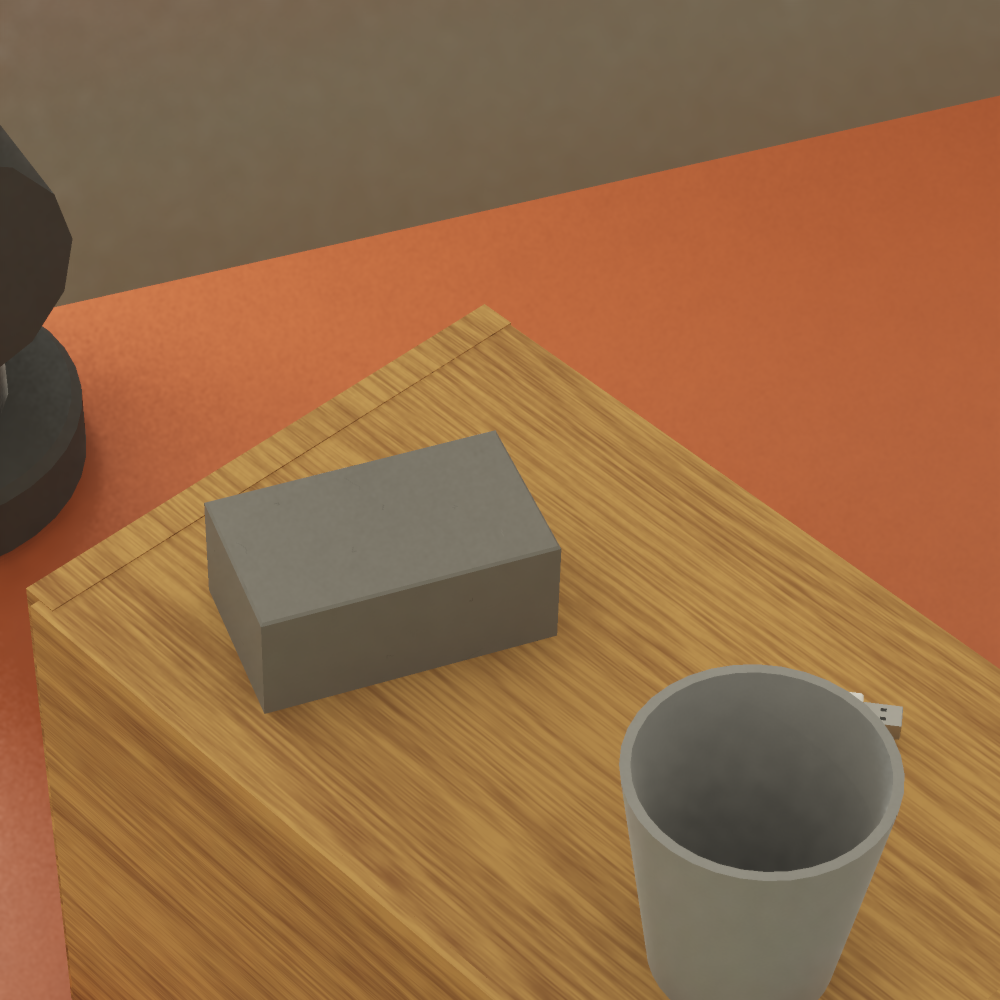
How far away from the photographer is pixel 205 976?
107.9 cm

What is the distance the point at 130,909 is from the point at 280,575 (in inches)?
6.37

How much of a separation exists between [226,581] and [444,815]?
99 mm

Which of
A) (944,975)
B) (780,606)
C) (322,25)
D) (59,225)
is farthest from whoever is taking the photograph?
(322,25)

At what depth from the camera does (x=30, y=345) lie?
4.526ft

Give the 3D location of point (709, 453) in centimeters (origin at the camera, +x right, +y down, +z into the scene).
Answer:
(8.7, -1.9, 139.4)

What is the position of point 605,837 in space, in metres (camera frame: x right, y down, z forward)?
(0.031, 0.098, 0.977)

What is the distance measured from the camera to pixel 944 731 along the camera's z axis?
1.009m

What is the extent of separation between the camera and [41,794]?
125.5 cm

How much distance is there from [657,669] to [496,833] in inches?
3.22

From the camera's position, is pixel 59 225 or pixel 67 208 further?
pixel 67 208

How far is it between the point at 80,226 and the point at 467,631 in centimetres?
63.4

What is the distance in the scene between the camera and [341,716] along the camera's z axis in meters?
1.008

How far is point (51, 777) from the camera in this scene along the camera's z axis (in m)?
1.092

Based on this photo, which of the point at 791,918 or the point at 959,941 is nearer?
the point at 791,918

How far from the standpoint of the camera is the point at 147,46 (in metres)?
1.539

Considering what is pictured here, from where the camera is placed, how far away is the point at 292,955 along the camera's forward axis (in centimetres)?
102.0
